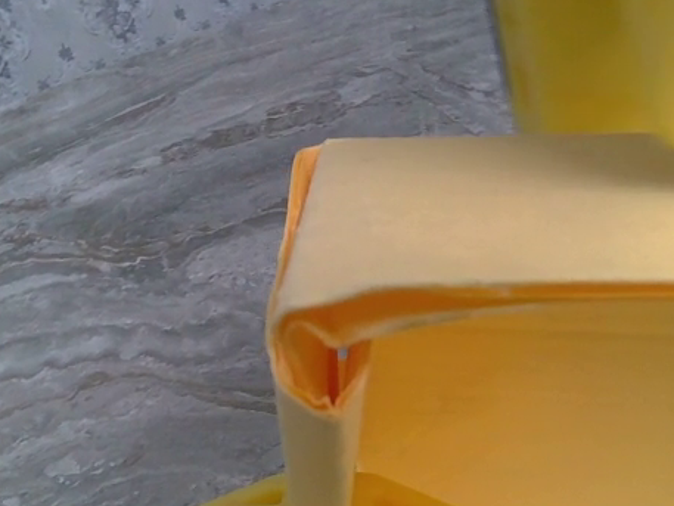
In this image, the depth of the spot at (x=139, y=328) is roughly 21 centimeters.
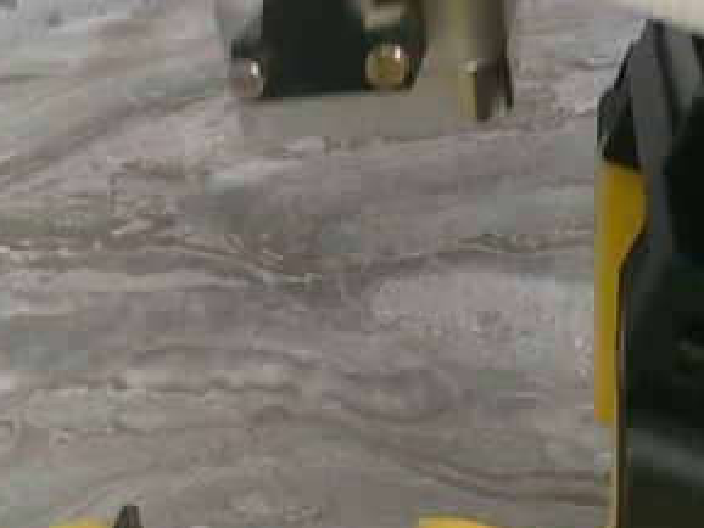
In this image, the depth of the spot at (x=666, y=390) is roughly 11 centimeters.
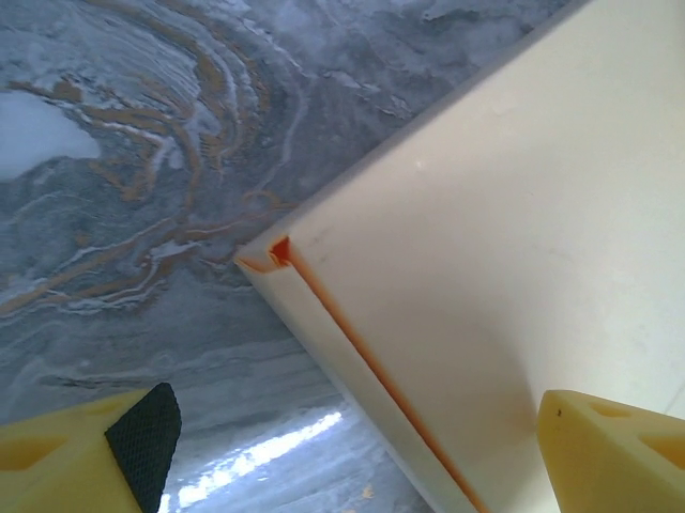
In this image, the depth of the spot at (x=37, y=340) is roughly 9 centimeters.
